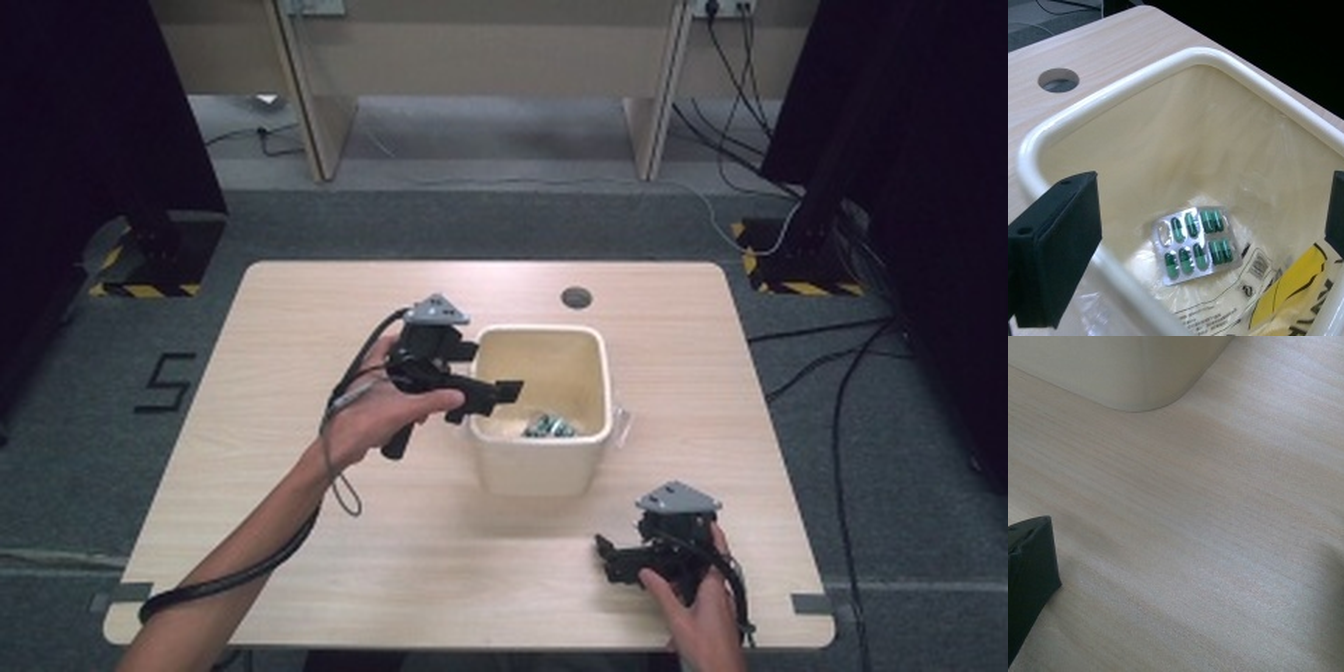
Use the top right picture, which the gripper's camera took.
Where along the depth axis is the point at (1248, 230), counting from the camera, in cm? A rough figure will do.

The depth is 28cm.

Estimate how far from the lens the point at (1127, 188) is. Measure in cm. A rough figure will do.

25cm.

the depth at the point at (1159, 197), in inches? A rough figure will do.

The point at (1159, 197) sits about 11in away.

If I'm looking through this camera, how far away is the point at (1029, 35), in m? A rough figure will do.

1.42m.

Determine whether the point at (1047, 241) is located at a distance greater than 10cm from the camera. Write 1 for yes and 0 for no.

0

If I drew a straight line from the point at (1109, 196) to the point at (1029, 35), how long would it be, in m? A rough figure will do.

I'd say 1.47m.

